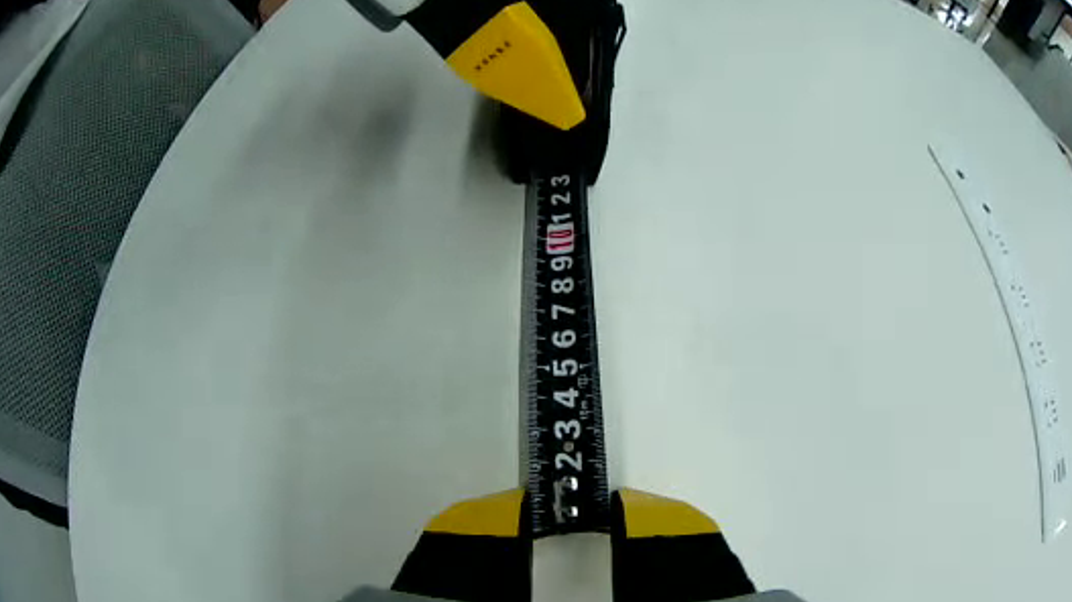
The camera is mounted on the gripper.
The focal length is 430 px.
### Give the depth of the tape measure at (566,487) relative to the camera. Round it. Reply in plain English.
The estimated depth of the tape measure at (566,487) from the camera is 11 cm.

### To pick up the tape measure at (566,487), how wide is it across? Round it. Reply in plain English.
The physical width of the tape measure at (566,487) comes out to 2 cm.

